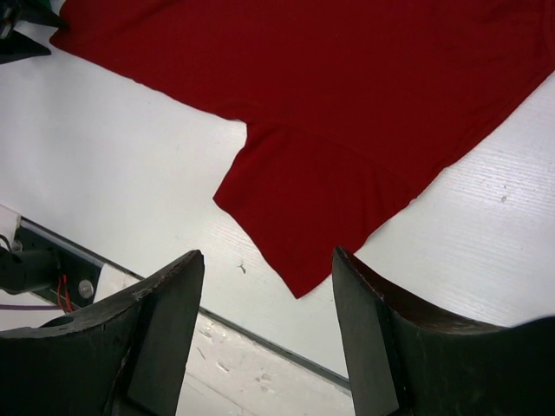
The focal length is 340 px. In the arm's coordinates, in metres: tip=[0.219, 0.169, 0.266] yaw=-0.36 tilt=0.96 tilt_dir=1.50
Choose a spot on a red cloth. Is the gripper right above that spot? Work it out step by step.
Red cloth: pixel (361, 95)
Spot straight below the gripper: (359, 233)
Gap right in the image ≈ 0.008 m
Gap up in the image ≈ 0.141 m
Image right, in the arm's axes = (cos(yaw), sin(yaw)) = (cos(-0.36), sin(-0.36)) = (0.936, -0.352)
Image up, in the arm's axes = (-sin(yaw), cos(yaw)) = (0.352, 0.936)
Move = gap right × image right + gap up × image up = 0.008 × (0.936, -0.352) + 0.141 × (0.352, 0.936) = (0.057, 0.129) m
Target = tip + move = (0.219, 0.169) + (0.057, 0.129) = (0.276, 0.298) m
Distance to move = √(0.057² + 0.129²) = 0.141 m
Lined up (within 0.02 m)? 0.141 ≥ 0.02, so no
